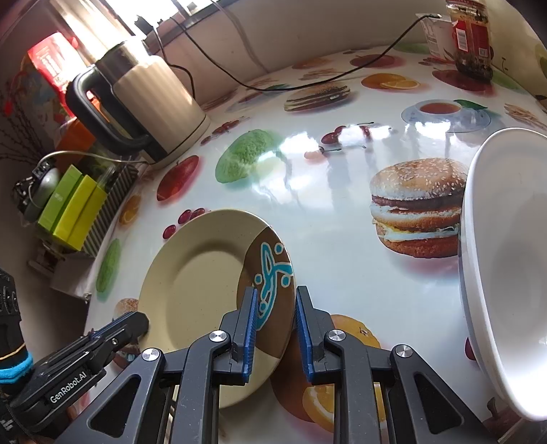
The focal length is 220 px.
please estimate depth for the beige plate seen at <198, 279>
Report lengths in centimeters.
15.7
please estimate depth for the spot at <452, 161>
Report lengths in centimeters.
12.8
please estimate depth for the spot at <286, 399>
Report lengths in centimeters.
9.6
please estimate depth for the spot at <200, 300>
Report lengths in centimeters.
14.6
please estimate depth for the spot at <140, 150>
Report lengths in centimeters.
28.9
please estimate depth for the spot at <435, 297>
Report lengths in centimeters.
9.3
